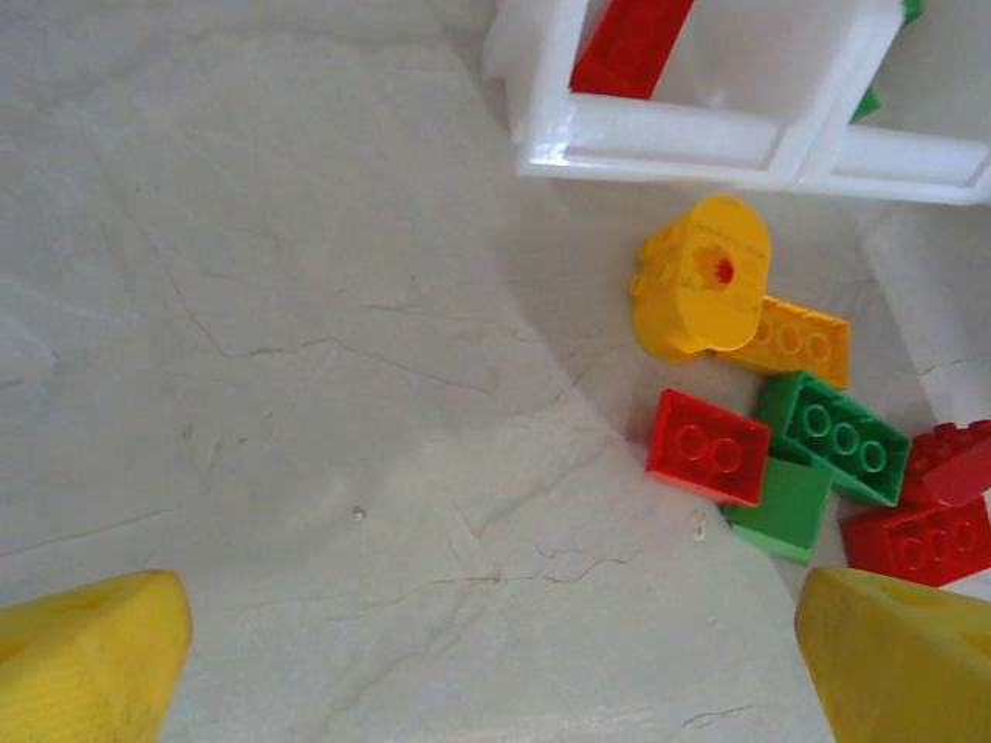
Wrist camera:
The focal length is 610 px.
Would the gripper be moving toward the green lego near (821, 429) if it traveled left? no
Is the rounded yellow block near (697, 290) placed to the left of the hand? no
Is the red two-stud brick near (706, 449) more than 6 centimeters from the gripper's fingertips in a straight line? yes
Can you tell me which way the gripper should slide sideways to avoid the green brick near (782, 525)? left
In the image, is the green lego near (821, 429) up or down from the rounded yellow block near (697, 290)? down
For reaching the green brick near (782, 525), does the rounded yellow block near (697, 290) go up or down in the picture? down
